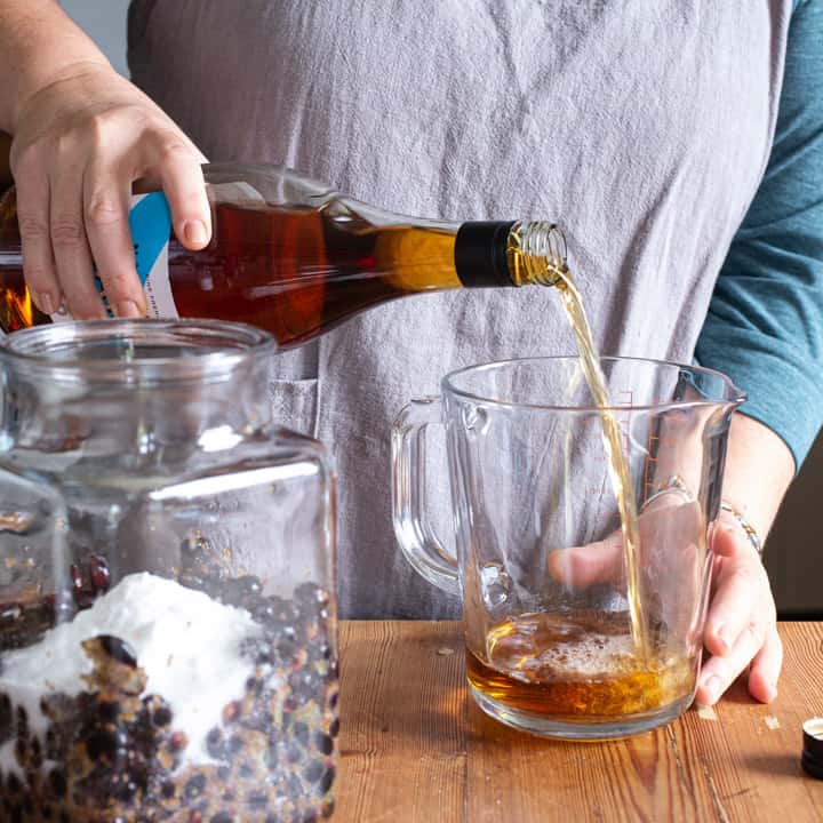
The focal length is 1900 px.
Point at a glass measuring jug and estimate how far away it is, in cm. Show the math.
Location: (570, 535)
Edges: (553, 360), (591, 737)
Span in pixels = sqrt((591 - 553)^2 + (737 - 360)^2) = 379 px
Physical span: about 15.5 cm
Depth = focal length * physical span / span in pixels = 1900 * 15.5 / 379 = 77.7 cm
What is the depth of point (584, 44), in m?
1.021
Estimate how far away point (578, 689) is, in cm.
76.6
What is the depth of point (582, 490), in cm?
76.2
